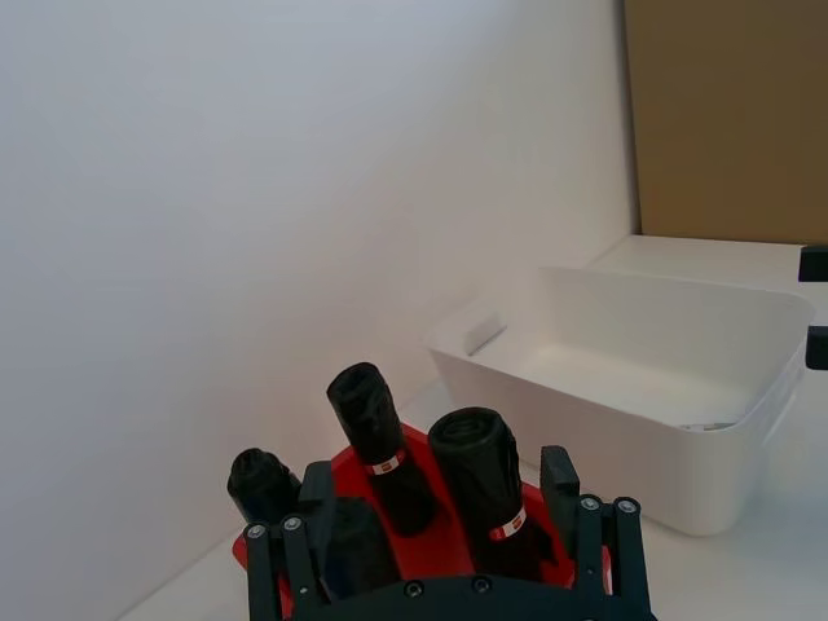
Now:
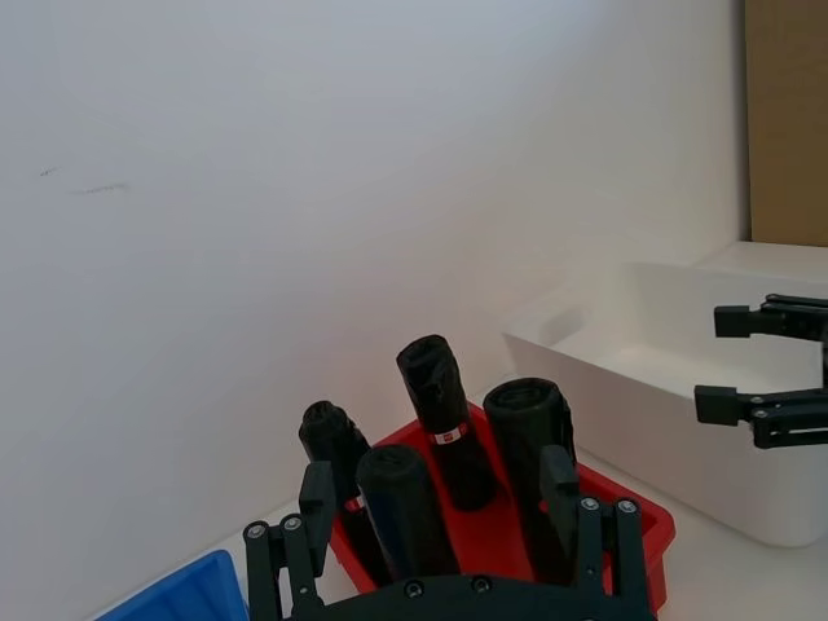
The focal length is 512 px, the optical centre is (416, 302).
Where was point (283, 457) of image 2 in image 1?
[206, 502]
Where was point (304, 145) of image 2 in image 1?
[205, 164]
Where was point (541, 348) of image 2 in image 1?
[470, 364]
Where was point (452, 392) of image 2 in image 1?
[387, 421]
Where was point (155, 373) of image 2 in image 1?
[45, 433]
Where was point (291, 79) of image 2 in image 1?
[185, 92]
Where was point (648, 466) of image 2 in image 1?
[580, 470]
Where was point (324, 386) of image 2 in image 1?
[245, 420]
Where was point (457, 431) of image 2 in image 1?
[395, 459]
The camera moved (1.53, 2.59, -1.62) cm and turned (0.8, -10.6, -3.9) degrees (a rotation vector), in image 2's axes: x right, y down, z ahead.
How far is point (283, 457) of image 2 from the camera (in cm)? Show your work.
Match in image 1: (206, 502)
Lens distortion: small
Without the rotation = (206, 502) rotated by (-0.8, 10.6, 3.9) degrees = (297, 488)
Shift in y = 488 - 457 = 31 px
Pixels from centre = 488 - 302 = 186 px
Depth = (focal length * move down - pixels from centre * move ahead) / shift = (512 * 2.59 - 186 * (-1.62)) / 31 = (1326.08 - (-301.32)) / 31 = 1627.4 / 31 = 52.5 cm
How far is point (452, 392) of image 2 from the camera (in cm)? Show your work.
Match in image 1: (387, 421)
Lens distortion: small
Without the rotation = (387, 421) rotated by (-0.8, 10.6, 3.9) degrees = (474, 430)
Shift in y = 430 - 392 = 38 px
Pixels from centre = 430 - 302 = 128 px
Depth = (focal length * move down - pixels from centre * move ahead) / shift = (512 * 2.59 - 128 * (-1.62)) / 38 = (1326.08 - (-207.36)) / 38 = 1533.44 / 38 = 40.4 cm
